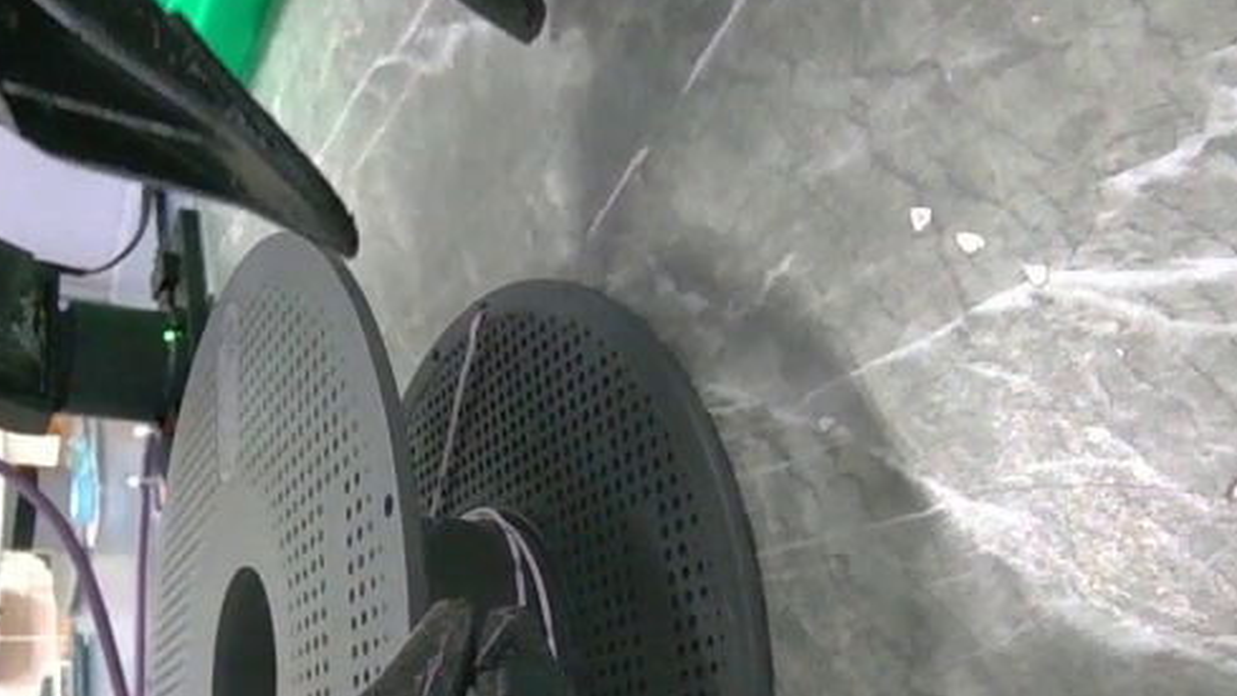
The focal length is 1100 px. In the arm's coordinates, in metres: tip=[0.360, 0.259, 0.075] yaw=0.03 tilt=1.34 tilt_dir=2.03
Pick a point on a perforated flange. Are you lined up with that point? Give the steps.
Perforated flange: pixel (294, 499)
Where the gripper would land if lowered vertically: (828, 644)
Offset right in the picture ~ -0.068 m
Offset up in the picture ~ 0.029 m
Picture right, in the arm's axes = (cos(yaw), sin(yaw)) = (cos(0.03), sin(0.03)) = (1.000, 0.030)
Picture up, in the arm's axes = (-sin(yaw), cos(yaw)) = (-0.030, 1.000)
Move = offset right * picture right + offset up * picture up = -0.068 * (1.000, 0.030) + 0.029 * (-0.030, 1.000) = (-0.069, 0.027) m
Target = tip + move = (0.360, 0.259) + (-0.069, 0.027) = (0.291, 0.286) m
Length of the move = sqrt((-0.069)**2 + 0.027**2) = 0.074 m
Lined up (within 0.02 m)? 0.074 >= 0.02, so no
